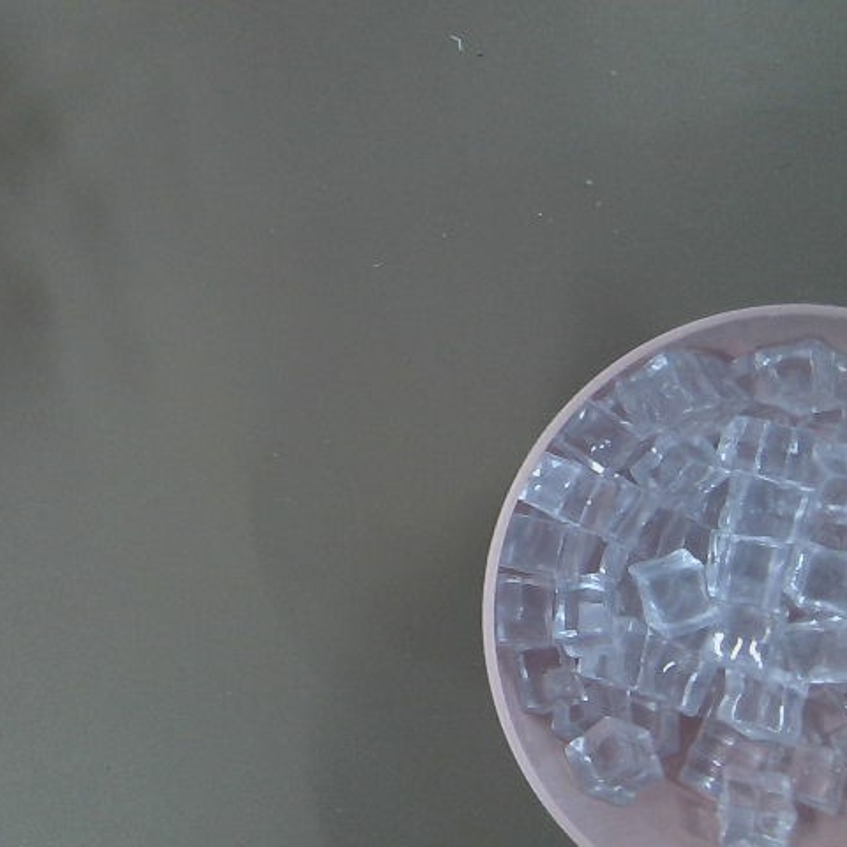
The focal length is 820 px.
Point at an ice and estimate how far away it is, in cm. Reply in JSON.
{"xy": [611, 759], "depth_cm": 29.4}
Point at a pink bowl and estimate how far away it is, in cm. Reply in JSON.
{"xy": [671, 816], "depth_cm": 29.8}
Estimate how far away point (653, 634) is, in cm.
29.5
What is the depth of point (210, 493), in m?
0.361
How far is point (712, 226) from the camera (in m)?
0.356
